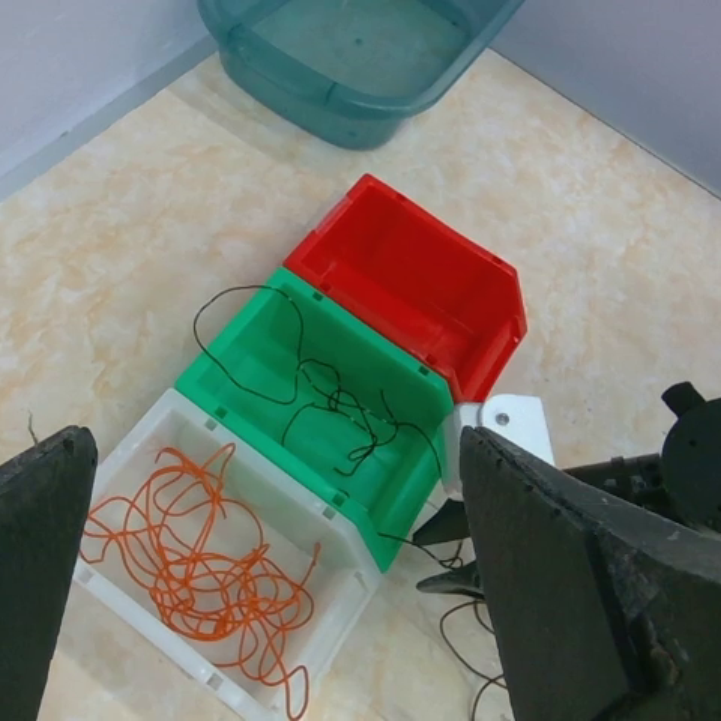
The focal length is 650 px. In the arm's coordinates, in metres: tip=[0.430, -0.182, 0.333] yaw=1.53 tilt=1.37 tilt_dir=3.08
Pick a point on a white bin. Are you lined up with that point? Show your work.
White bin: pixel (302, 521)
Where the gripper would land if it went straight down: (223, 615)
Gap right in the picture ≈ 0.046 m
Gap up in the picture ≈ 0.050 m
Picture right, in the arm's axes = (cos(yaw), sin(yaw)) = (cos(1.53), sin(1.53)) = (0.041, 0.999)
Picture up, in the arm's axes = (-sin(yaw), cos(yaw)) = (-0.999, 0.041)
Move = gap right × picture right + gap up × picture up = 0.046 × (0.041, 0.999) + 0.050 × (-0.999, 0.041) = (-0.048, 0.048) m
Goal = tip + move = (0.430, -0.182) + (-0.048, 0.048) = (0.382, -0.134) m
Distance to move = √((-0.048)² + 0.048²) = 0.068 m
Lined up (within 0.02 m)? 0.068 ≥ 0.02, so no
